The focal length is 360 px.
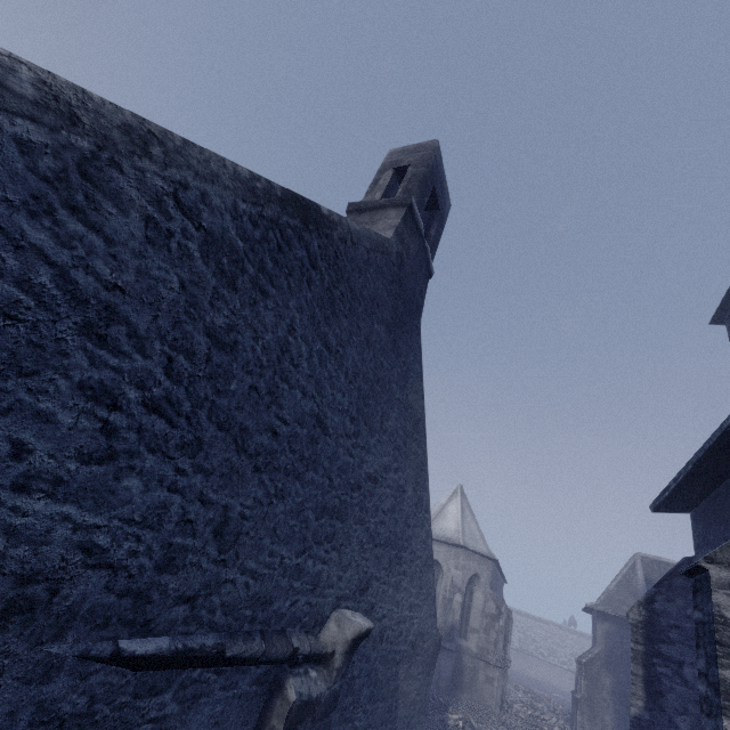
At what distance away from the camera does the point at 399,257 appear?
20.3ft

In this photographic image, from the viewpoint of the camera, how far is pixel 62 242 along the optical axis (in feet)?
6.13

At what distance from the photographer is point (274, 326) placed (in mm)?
3430

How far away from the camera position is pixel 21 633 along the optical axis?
6.16 feet

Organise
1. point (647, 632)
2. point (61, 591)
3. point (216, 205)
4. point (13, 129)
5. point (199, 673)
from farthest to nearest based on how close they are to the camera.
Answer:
point (647, 632), point (199, 673), point (216, 205), point (61, 591), point (13, 129)

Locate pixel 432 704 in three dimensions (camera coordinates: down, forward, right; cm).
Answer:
(1482, 1595, 296)

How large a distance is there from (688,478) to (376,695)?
6.58m

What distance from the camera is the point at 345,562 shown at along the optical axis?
16.7 ft

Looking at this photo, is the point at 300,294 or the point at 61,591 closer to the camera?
the point at 61,591

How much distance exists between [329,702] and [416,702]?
471 cm

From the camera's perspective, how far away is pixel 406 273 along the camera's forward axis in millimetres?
6496

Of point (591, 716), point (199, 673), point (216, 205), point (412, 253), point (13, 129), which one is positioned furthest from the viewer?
point (591, 716)

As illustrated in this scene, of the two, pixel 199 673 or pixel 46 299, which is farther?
pixel 199 673

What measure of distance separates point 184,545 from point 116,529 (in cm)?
60

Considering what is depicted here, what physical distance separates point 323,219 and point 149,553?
3.45 metres

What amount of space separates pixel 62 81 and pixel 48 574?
8.49ft

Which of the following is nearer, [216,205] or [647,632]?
[216,205]

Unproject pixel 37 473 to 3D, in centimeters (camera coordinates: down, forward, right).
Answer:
(56, 186, -167)

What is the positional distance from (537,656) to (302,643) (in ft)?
255

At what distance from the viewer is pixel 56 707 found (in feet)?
6.77

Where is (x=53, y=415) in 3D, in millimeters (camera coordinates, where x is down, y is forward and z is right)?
(265, 1902, -1626)

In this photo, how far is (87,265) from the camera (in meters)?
1.98

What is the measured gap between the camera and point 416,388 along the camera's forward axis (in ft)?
23.6
